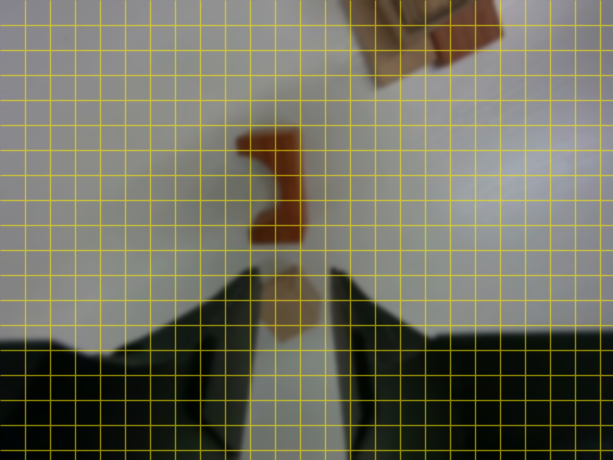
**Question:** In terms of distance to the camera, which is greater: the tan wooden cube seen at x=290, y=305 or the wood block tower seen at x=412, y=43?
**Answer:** The tan wooden cube is farther.

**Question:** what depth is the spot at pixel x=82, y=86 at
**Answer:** About 216 millimeters.

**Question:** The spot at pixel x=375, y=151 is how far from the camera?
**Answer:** Depth: 214 millimeters.

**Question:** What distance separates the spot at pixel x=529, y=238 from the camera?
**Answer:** 224 millimeters from the camera.

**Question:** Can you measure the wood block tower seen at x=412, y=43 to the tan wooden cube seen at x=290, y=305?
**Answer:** 150 millimeters

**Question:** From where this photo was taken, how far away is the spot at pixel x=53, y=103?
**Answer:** 221 millimeters, roughly.

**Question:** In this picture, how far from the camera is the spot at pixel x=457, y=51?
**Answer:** 179 millimeters or so.

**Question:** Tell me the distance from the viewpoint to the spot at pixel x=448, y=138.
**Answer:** The camera is 207 millimeters from the spot at pixel x=448, y=138.

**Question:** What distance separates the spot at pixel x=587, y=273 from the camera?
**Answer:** Its depth is about 228 millimeters.

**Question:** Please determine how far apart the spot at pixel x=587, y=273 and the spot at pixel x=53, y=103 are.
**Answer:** Looks like 339 millimeters.

